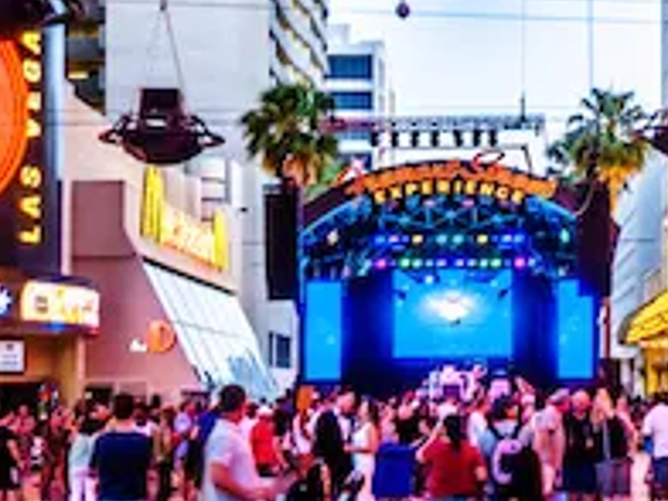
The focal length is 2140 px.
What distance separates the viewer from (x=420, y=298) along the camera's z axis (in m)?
72.3

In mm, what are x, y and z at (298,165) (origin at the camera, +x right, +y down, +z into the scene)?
(-1255, -3046, 76622)

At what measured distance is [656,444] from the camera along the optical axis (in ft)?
91.5

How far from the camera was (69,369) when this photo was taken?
5492 centimetres

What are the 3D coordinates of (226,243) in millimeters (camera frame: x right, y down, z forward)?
(-3615, -241, 73288)

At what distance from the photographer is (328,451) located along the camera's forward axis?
20537 mm

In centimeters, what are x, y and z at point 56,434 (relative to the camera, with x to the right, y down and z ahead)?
(-453, 301, 3577)

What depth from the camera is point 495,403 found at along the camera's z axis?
79.0 feet

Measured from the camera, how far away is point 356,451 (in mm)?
21143

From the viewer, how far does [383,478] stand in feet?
93.6

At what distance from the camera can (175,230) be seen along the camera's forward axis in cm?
6196

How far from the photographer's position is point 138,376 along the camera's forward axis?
2226 inches

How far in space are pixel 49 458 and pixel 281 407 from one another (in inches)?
316
